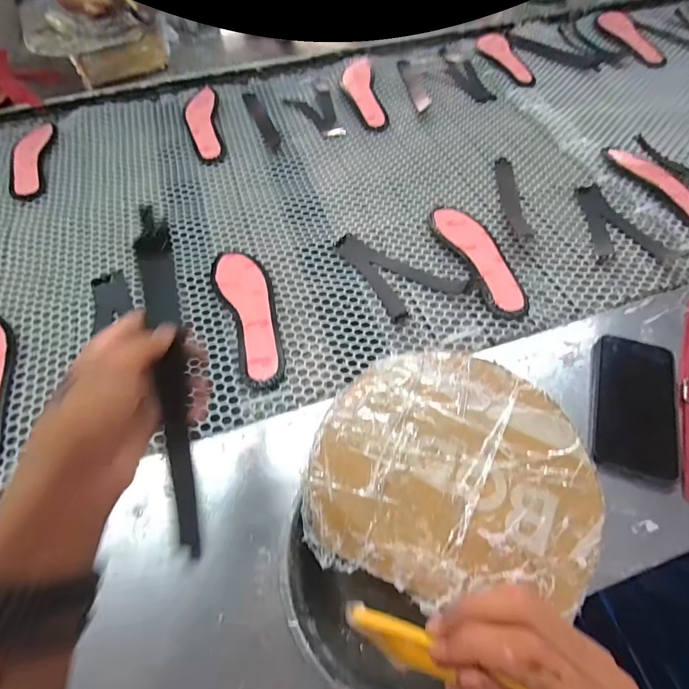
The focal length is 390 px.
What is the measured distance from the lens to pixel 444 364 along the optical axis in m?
0.369

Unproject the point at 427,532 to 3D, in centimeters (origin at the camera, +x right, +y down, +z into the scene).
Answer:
(6.3, 14.3, 29.4)

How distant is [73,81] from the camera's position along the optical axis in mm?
868

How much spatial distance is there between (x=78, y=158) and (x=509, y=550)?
0.928 metres

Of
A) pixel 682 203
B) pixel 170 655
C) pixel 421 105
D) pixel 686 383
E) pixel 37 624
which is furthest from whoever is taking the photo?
pixel 421 105

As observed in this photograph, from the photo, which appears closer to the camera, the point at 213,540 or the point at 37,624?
the point at 37,624

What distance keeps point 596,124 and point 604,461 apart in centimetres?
67.8

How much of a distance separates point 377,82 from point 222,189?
0.434 meters

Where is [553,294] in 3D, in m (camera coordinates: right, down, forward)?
(0.289, -0.070, 0.537)

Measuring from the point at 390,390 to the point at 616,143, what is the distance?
27.61 inches

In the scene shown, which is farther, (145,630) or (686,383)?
(686,383)

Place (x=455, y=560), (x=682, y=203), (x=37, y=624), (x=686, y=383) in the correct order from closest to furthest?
(x=37, y=624)
(x=455, y=560)
(x=686, y=383)
(x=682, y=203)

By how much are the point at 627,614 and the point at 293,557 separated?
804mm

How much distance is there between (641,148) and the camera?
2.233 ft

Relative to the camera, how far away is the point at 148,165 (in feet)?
2.404

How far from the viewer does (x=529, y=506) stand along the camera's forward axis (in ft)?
0.994

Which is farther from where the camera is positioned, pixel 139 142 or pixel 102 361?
pixel 139 142

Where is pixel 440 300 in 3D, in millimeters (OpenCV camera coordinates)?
(133, -61, 540)

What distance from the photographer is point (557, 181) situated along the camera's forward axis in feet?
2.192

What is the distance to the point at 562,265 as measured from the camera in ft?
1.856

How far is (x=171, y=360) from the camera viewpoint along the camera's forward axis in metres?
0.295

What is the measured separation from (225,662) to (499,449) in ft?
0.922

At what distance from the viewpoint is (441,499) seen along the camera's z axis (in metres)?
0.307
